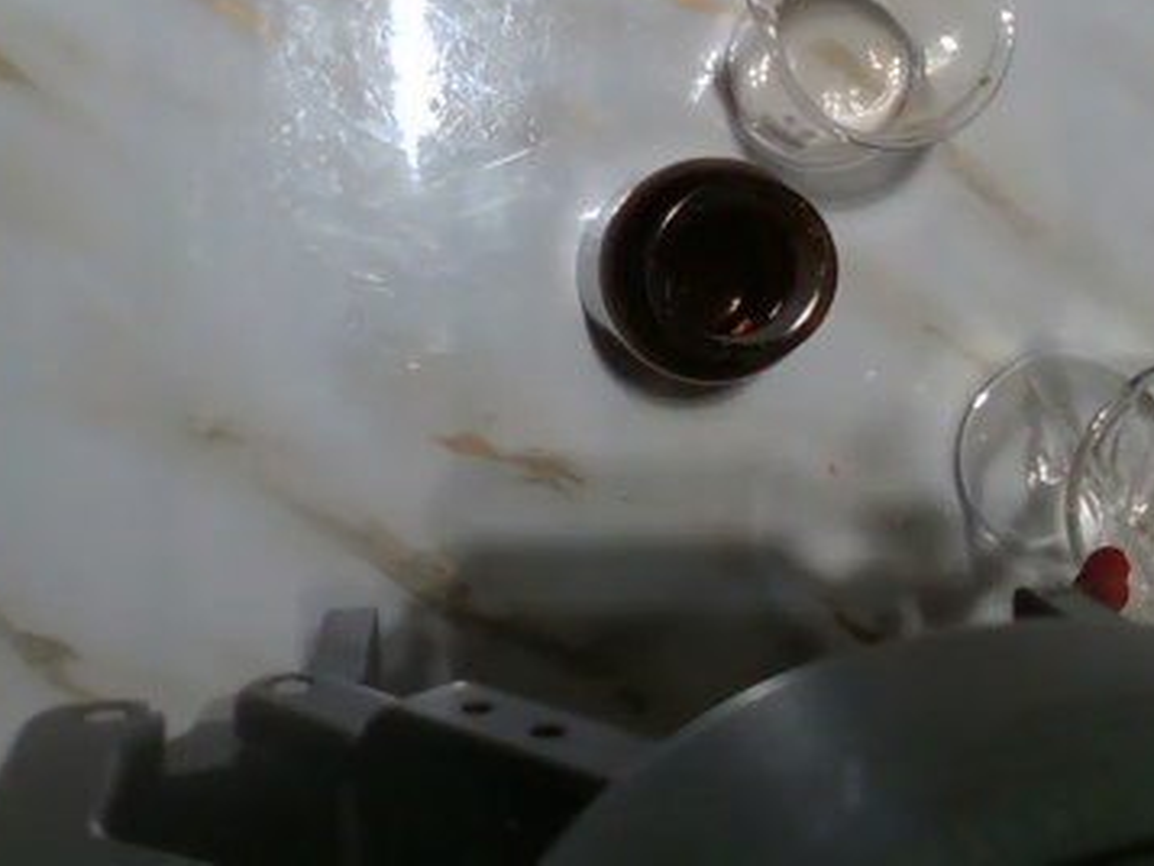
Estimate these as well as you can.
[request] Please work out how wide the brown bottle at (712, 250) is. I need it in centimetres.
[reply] Approximately 5.3 centimetres.
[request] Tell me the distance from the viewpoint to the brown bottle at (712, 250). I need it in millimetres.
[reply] The brown bottle at (712, 250) sits about 334 millimetres away.
